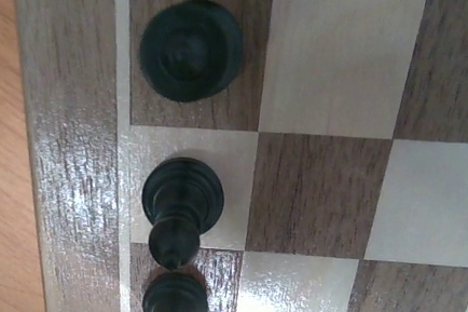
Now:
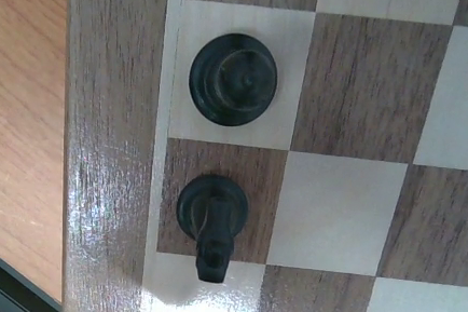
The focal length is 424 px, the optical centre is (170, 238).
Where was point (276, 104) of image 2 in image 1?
[228, 211]
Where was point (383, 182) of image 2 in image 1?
[336, 276]
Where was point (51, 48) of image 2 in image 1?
[25, 144]
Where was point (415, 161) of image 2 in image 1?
[366, 257]
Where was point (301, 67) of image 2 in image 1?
[249, 179]
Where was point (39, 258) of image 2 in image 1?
out of view
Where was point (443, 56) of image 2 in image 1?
[386, 166]
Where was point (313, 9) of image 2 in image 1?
[256, 129]
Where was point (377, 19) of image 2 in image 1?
[319, 136]
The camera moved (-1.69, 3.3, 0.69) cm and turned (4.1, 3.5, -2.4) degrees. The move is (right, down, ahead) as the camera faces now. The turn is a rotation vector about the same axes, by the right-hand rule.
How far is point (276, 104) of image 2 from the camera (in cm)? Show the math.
Match in image 1: (228, 211)
Lens distortion: small
Corrected for the turn = (228, 211) rotated by (-4.1, -3.5, 2.4) degrees = (202, 243)
Shift in y = 243 - 104 = 139 px
Pixels from centre = 243 - 238 = 5 px
Depth = (focal length * move down - pixels from centre * move ahead) / shift = (424 * 3.3 - 5 * 0.69) / 139 = (1399.2 - 3.45) / 139 = 1395.75 / 139 = 10.0 cm
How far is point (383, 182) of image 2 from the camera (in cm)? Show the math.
Match in image 1: (336, 276)
Lens distortion: small
Corrected for the turn = (336, 276) rotated by (-4.1, -3.5, 2.4) degrees = (306, 312)
Shift in y = 312 - 182 = 130 px
Pixels from centre = 312 - 238 = 74 px
Depth = (focal length * move down - pixels from centre * move ahead) / shift = (424 * 3.3 - 74 * 0.69) / 130 = (1399.2 - 51.06) / 130 = 1348.14 / 130 = 10.4 cm
